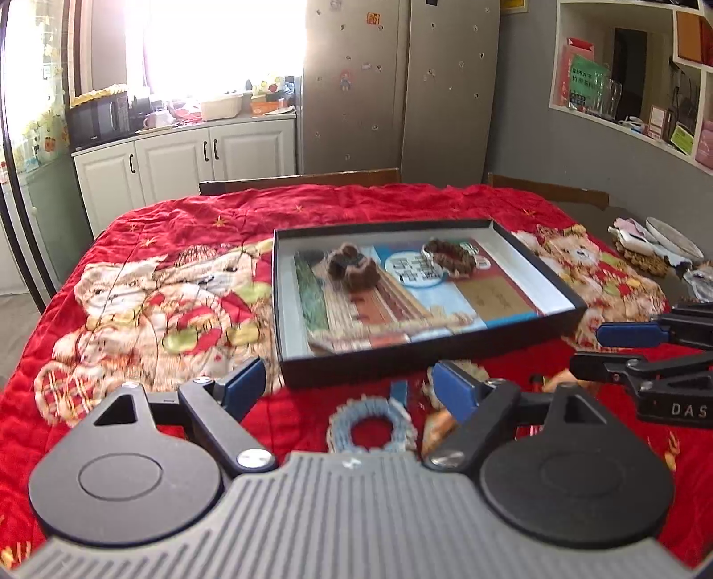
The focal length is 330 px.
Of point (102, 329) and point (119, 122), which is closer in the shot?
point (102, 329)

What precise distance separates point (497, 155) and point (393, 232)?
4.548ft

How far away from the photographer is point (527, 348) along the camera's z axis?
30.2 centimetres

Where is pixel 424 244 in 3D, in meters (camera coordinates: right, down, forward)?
(0.100, -0.054, 0.452)

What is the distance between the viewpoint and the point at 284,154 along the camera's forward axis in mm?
1659

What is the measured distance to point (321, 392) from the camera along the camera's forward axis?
0.857ft

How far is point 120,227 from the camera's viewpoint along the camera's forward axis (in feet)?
1.571

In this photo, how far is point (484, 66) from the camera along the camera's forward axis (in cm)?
123.9

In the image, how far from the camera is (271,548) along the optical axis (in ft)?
0.121

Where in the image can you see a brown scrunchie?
(450, 256)

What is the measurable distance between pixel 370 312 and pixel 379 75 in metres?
1.261

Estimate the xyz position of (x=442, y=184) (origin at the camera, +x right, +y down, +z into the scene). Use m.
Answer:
(0.441, -0.484, 1.542)

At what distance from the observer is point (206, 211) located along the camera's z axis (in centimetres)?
52.0

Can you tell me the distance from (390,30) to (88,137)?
1.706 m

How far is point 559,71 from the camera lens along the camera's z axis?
96.3 cm

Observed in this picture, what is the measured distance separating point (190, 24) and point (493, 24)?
1786mm

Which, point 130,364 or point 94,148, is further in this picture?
point 94,148

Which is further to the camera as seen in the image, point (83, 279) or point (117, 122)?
point (117, 122)

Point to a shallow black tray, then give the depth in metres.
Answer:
(412, 365), 0.271 metres

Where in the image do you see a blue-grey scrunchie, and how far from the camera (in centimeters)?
[370,430], 23.2 centimeters
